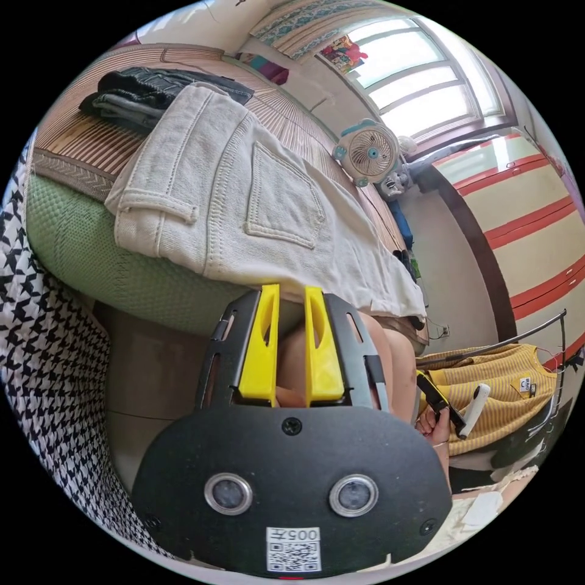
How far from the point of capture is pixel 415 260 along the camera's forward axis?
65.50 inches

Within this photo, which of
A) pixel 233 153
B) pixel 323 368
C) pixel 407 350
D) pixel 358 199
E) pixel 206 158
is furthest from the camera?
pixel 358 199

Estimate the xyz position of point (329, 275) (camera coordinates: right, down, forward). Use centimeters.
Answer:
(6.2, -3.6, 29.2)

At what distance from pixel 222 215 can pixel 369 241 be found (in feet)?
1.605

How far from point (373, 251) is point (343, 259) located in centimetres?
22.4

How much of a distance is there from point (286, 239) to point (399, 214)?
2135mm

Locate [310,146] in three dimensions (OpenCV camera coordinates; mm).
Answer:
(60, -549, 488)

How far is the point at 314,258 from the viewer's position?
0.277 m

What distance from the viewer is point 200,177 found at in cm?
13.9

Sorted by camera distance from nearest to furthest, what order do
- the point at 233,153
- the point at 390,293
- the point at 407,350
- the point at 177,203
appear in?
the point at 177,203 < the point at 233,153 < the point at 407,350 < the point at 390,293

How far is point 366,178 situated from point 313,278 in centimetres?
84.1

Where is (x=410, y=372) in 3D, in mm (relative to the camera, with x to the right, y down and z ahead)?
(258, 169, 307)

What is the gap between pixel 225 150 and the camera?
15.5 cm

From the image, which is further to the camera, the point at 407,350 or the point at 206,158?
the point at 407,350

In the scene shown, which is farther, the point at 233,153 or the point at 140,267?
the point at 233,153

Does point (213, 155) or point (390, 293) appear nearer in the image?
point (213, 155)

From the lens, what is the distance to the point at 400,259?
807mm

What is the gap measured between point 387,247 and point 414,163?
1543 mm

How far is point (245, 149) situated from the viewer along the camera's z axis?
7.17 inches

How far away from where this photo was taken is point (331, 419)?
48 millimetres

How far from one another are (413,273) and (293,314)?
983mm

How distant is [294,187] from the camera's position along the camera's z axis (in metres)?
0.256

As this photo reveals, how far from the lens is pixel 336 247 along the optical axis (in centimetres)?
35.3
